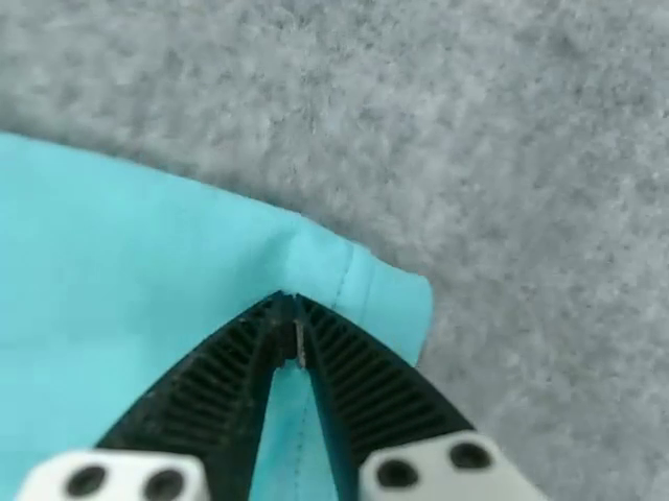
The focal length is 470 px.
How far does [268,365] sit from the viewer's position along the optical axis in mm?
110

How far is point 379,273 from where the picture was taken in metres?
0.131

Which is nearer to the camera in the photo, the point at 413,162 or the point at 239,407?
the point at 239,407

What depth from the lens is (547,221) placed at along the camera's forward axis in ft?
0.479

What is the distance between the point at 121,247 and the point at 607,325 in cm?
15.0

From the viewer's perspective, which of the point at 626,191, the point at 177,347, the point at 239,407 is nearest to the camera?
the point at 239,407

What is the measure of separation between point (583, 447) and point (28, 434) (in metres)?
0.170

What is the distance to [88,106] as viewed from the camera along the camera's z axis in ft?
0.374

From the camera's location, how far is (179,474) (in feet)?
0.240

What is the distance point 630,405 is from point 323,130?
141 millimetres

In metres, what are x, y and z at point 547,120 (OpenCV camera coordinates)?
(0.064, -0.036, 0.140)

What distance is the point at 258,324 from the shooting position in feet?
0.374

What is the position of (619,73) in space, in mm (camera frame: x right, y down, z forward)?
(86, -51, 141)

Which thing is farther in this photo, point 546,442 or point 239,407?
point 546,442

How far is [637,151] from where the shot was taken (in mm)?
148

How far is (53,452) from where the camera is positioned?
0.120 m

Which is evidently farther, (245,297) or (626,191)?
(626,191)

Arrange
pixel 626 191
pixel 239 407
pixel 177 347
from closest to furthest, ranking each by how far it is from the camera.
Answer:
pixel 239 407
pixel 177 347
pixel 626 191

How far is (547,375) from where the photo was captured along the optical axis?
6.14 inches

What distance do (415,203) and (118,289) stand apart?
83 millimetres

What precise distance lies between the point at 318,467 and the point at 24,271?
0.303 feet

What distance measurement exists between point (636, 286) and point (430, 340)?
73 mm

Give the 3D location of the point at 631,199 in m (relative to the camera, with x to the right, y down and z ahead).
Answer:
(0.096, -0.014, 0.151)
